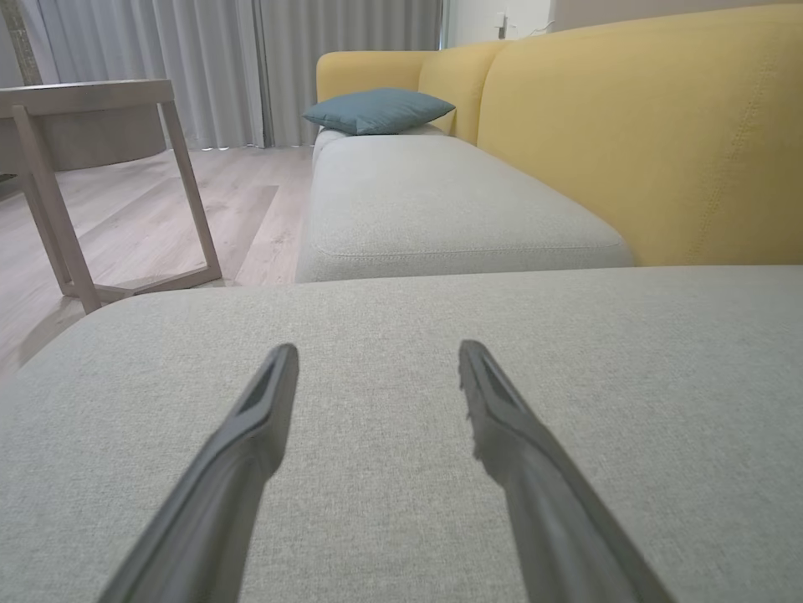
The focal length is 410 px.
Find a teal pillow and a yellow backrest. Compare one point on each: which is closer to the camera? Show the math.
Teal pillow: pixel (386, 110), depth ≈ 158.9 cm
Yellow backrest: pixel (708, 122), depth ≈ 56.4 cm
Comparison: 56.4 < 158.9
Answer: yellow backrest
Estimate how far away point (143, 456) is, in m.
0.250
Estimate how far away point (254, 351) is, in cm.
33.8
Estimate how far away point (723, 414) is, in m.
0.261
